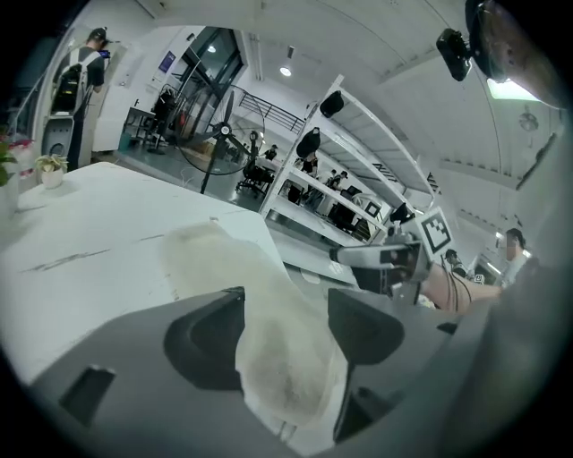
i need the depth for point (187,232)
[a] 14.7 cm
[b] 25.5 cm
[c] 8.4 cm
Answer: b
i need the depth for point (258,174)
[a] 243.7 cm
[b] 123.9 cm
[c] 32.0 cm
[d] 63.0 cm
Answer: a
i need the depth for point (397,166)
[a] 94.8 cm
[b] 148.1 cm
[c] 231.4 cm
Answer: b
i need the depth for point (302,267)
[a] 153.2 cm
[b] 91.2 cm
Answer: a
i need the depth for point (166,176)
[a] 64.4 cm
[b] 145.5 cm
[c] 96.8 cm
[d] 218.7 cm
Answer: b
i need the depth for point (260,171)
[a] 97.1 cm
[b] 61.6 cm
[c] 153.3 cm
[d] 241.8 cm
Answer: d
